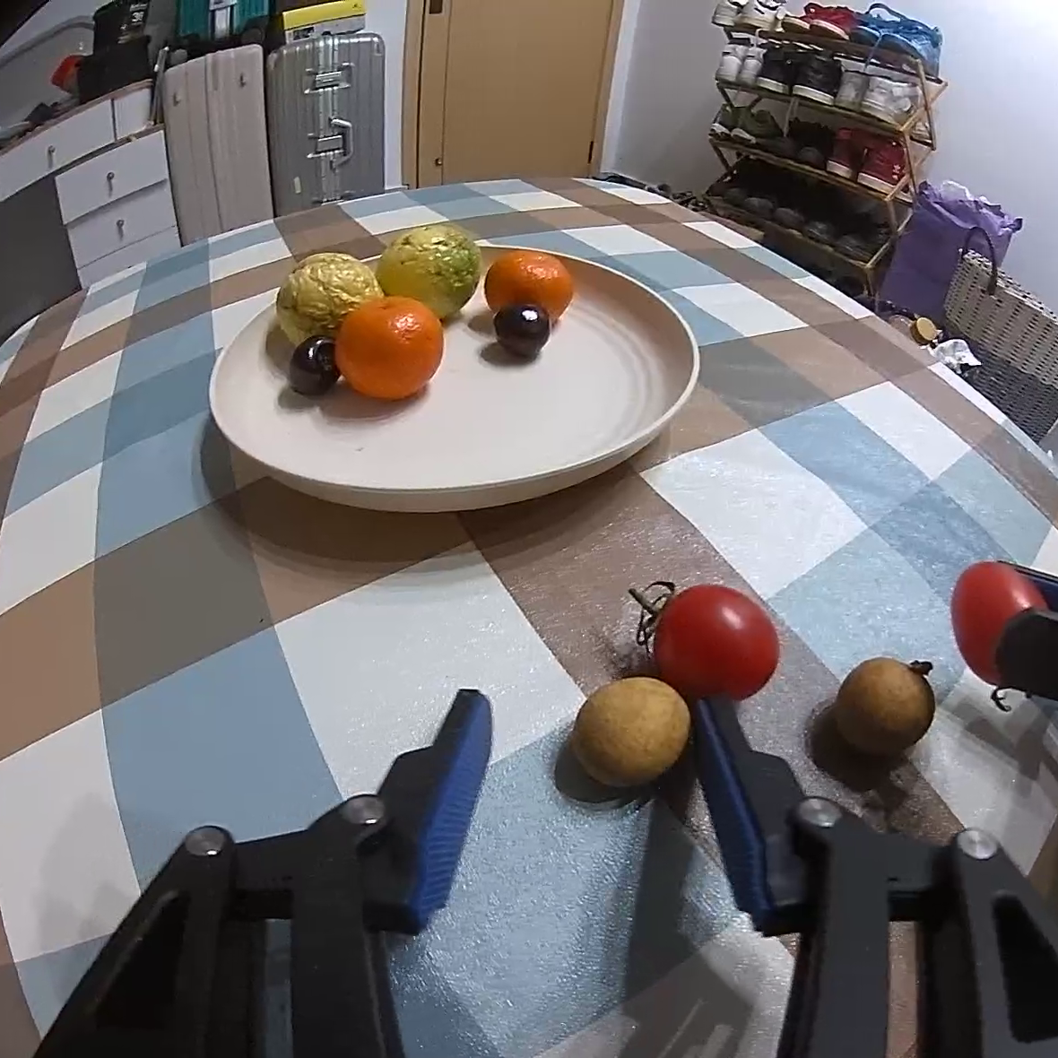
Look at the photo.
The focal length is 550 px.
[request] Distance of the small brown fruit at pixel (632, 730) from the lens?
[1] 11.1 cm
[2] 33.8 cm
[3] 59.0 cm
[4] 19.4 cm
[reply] 1
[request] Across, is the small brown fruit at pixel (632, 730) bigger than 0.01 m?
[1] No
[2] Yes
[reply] 2
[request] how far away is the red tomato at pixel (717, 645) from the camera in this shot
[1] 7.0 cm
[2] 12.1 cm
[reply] 2
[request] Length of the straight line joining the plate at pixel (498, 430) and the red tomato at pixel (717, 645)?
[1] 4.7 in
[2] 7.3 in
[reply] 1
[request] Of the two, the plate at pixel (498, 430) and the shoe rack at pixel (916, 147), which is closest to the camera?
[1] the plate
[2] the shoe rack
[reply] 1
